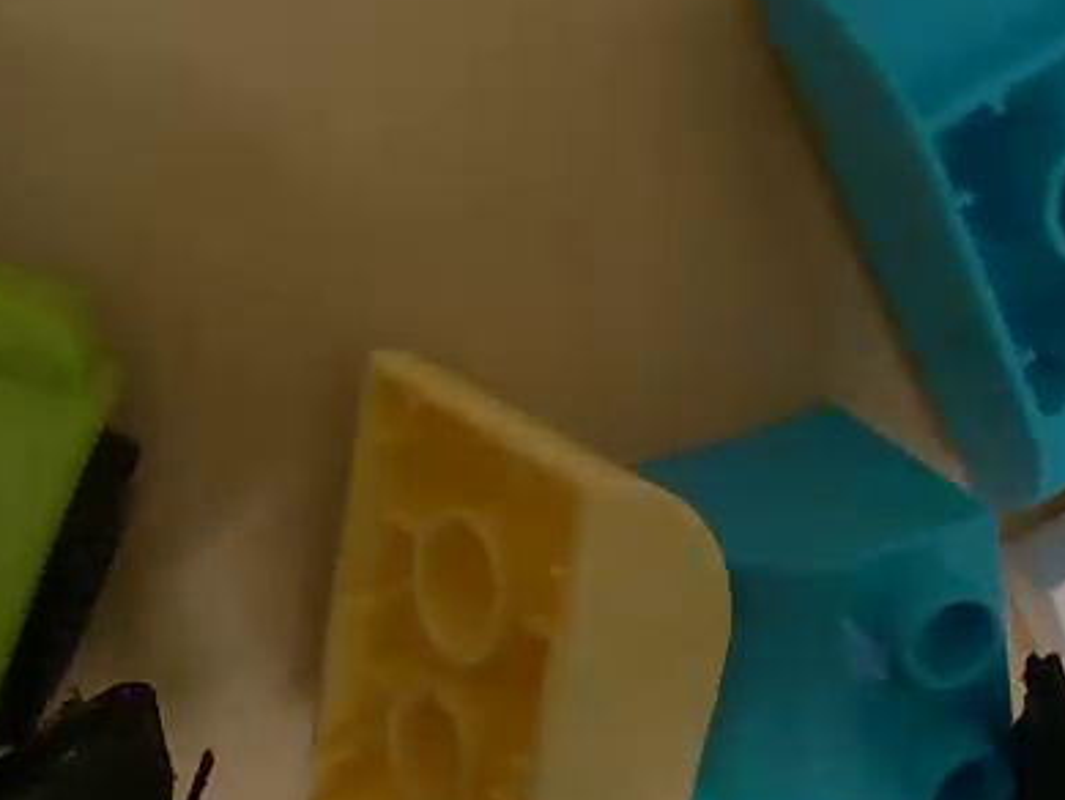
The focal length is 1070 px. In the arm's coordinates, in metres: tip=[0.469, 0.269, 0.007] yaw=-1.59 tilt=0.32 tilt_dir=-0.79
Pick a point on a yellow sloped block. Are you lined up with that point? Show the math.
Yellow sloped block: at (524, 705)
Where the gripper would land: (579, 749)
Error right in the image ~ -0.006 m
Error up in the image ~ 0.012 m
Image right, in the arm's axes = (cos(yaw), sin(yaw)) = (cos(-1.59), sin(-1.59)) = (-0.019, -1.000)
Image up, in the arm's axes = (-sin(yaw), cos(yaw)) = (1.000, -0.019)
Move = error right * image right + error up * image up = -0.006 * (-0.019, -1.000) + 0.012 * (1.000, -0.019) = (0.012, 0.006) m
Goal = tip + move = (0.469, 0.269) + (0.012, 0.006) = (0.481, 0.275) m
Length of the move = sqrt(0.012**2 + 0.006**2) = 0.013 m
Lined up (within 0.02 m)? 0.013 < 0.02, so yes
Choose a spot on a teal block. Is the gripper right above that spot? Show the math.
Teal block: at (852, 636)
Where the gripper would land: (579, 749)
Error right in the image ~ 0.022 m
Error up in the image ~ 0.012 m
Image right, in the arm's axes = (cos(yaw), sin(yaw)) = (cos(-1.59), sin(-1.59)) = (-0.019, -1.000)
Image up, in the arm's axes = (-sin(yaw), cos(yaw)) = (1.000, -0.019)
Move = error right * image right + error up * image up = 0.022 * (-0.019, -1.000) + 0.012 * (1.000, -0.019) = (0.012, -0.022) m
Goal = tip + move = (0.469, 0.269) + (0.012, -0.022) = (0.481, 0.247) m
Length of the move = sqrt(0.012**2 + (-0.022)**2) = 0.025 m
Lined up (within 0.02 m)? 0.025 >= 0.02, so no
